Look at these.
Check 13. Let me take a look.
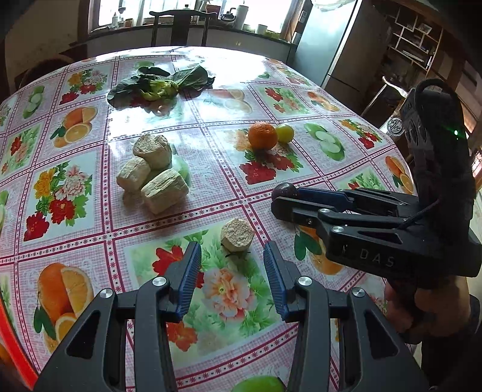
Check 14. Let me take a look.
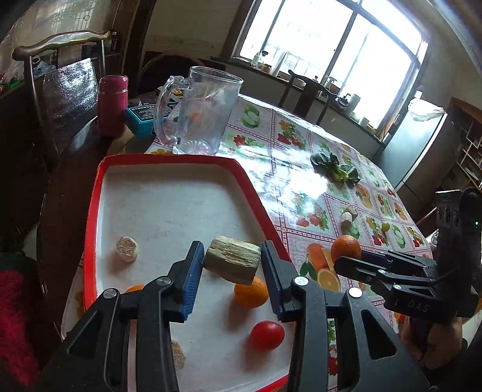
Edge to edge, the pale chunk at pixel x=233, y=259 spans 3.2 centimeters.
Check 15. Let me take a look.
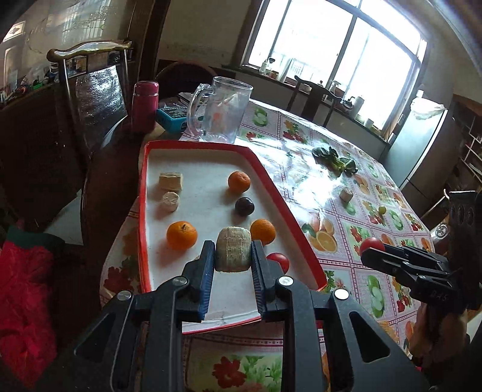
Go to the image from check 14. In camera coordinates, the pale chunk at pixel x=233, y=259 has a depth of 10.4 centimeters.
